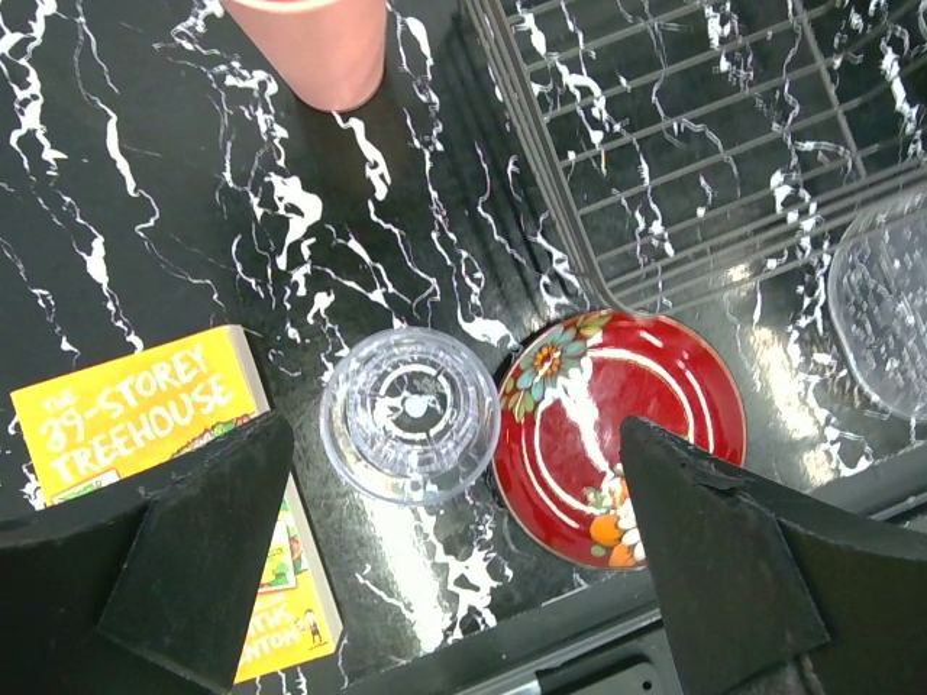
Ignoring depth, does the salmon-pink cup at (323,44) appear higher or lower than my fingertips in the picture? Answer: Higher.
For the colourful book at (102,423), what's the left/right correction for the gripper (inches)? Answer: Left: 8.0in.
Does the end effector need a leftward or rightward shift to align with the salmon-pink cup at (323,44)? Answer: Left.
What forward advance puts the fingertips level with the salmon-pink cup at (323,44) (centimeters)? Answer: 19.1cm.
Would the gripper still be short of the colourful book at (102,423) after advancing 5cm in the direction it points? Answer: Yes.
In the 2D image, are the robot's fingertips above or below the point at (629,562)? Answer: Above.
